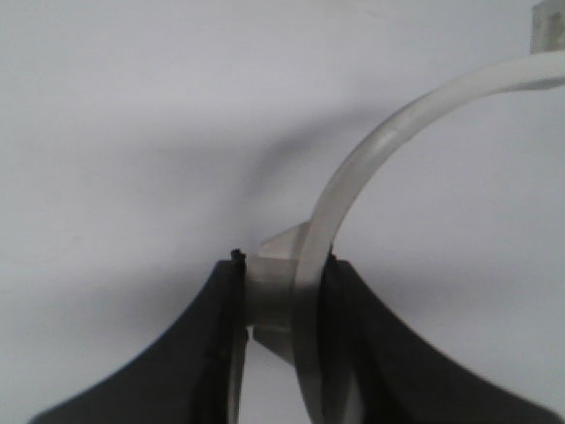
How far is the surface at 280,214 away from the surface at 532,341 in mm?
141mm.
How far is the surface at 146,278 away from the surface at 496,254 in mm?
167mm.
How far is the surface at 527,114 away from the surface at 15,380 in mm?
265mm.
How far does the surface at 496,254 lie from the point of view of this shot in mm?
238mm.
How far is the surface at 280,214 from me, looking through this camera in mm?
222mm.
